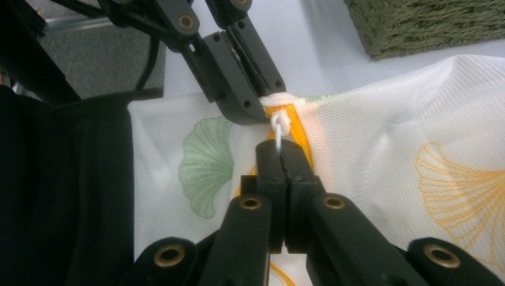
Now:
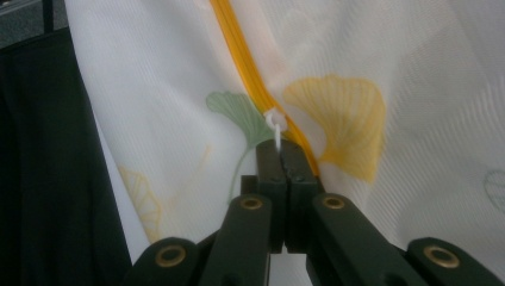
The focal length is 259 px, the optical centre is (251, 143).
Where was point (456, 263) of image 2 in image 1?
on the gripper
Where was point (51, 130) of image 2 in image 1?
[113, 223]
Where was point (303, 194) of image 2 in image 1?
on the gripper
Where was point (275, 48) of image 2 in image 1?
out of view
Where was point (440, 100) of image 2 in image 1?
out of view
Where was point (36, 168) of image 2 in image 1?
[89, 261]
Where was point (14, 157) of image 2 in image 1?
[74, 244]
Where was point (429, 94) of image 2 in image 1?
out of view
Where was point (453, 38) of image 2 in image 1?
out of view
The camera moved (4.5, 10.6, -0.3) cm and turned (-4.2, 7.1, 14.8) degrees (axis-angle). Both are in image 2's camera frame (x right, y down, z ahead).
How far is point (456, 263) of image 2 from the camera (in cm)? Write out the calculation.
In image 1: it moves with the camera, so can't triangulate
Depth by eye ≈ 5.3 cm
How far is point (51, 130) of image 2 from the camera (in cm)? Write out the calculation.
In image 1: (113, 223)
Lens distortion: small
With the camera's turn undone = (113, 223) rotated by (4.2, -7.1, -14.8) degrees = (98, 246)
Parallax in y = 246 - 130 = 116 px
Pixels from centre = 246 - 143 = 103 px
Depth = (focal length · move down - pixels from centre · move ahead) / parallax = (259 · 10.6 - 103 · (-0.3)) / 116 = (2745.4 - (-30.9)) / 116 = 2776.3 / 116 = 23.9 cm
